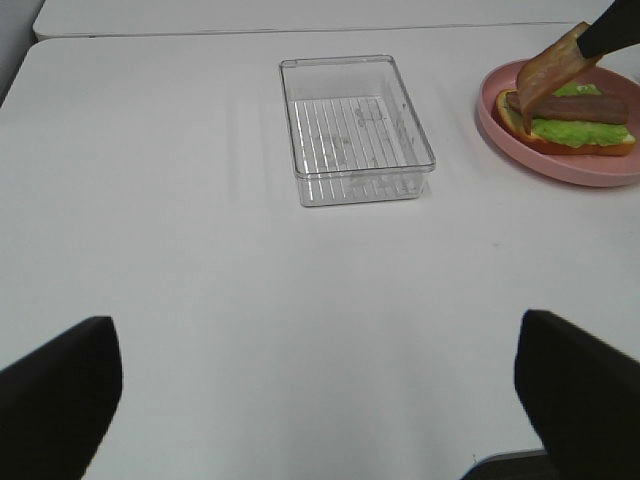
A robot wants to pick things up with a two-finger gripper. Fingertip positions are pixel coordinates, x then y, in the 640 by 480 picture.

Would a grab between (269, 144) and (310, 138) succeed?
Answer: Yes

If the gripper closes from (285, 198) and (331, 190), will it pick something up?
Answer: No

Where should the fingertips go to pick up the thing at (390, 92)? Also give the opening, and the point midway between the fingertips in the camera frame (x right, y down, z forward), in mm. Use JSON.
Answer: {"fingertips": [[384, 130], [426, 126]], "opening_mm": 48, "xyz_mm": [96, -98, 536]}

